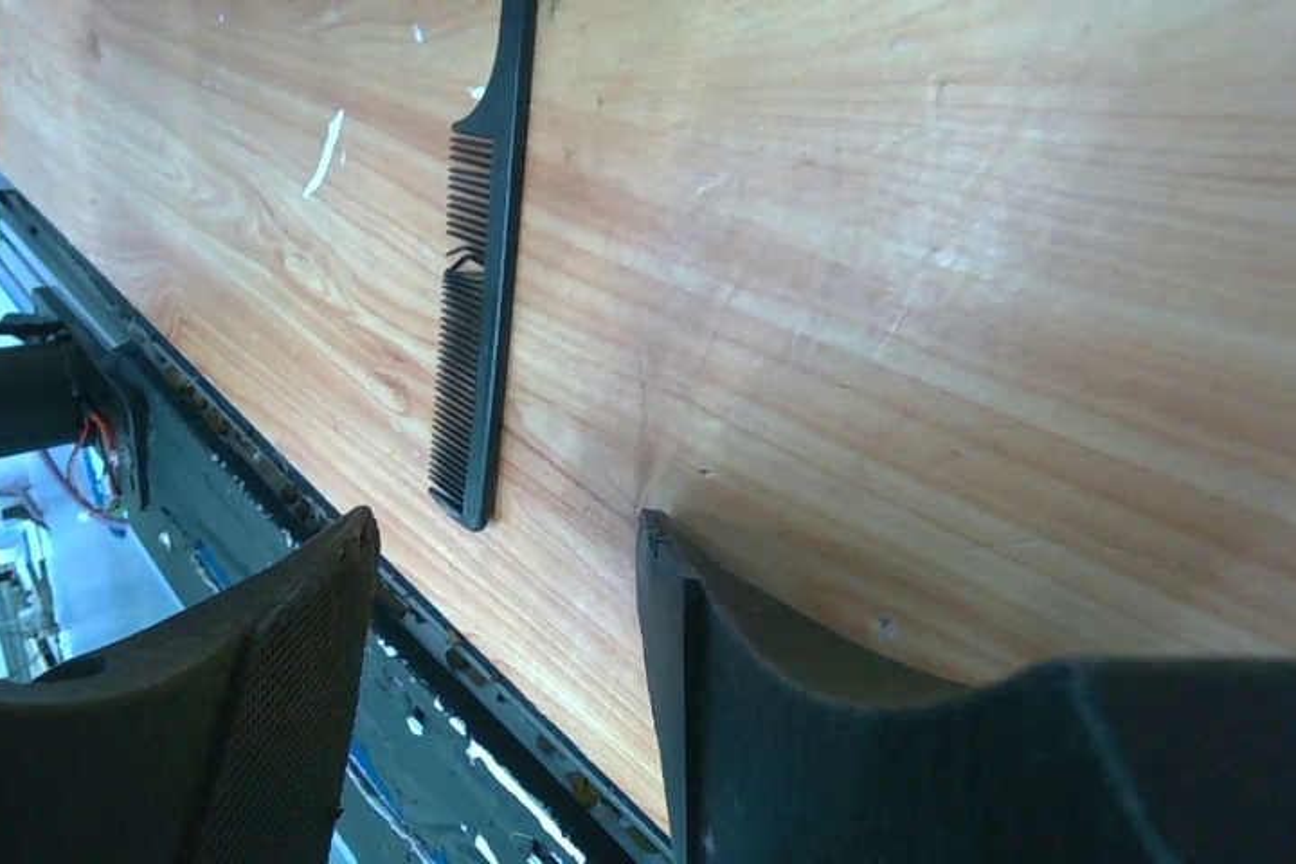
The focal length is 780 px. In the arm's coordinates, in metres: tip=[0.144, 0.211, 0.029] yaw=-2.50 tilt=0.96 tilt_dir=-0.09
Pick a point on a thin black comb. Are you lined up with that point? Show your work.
Thin black comb: pixel (486, 175)
Spot straight below the gripper: (591, 499)
Gap right in the image ~ -0.030 m
Gap up in the image ~ 0.066 m
Image right, in the arm's axes = (cos(yaw), sin(yaw)) = (cos(-2.50), sin(-2.50)) = (-0.801, -0.598)
Image up, in the arm's axes = (-sin(yaw), cos(yaw)) = (0.598, -0.801)
Move = gap right * image right + gap up * image up = -0.030 * (-0.801, -0.598) + 0.066 * (0.598, -0.801) = (0.063, -0.035) m
Goal = tip + move = (0.144, 0.211) + (0.063, -0.035) = (0.207, 0.176) m
Distance to move = sqrt(0.063**2 + (-0.035)**2) = 0.072 m
Lined up (within 0.02 m)? 0.072 >= 0.02, so no
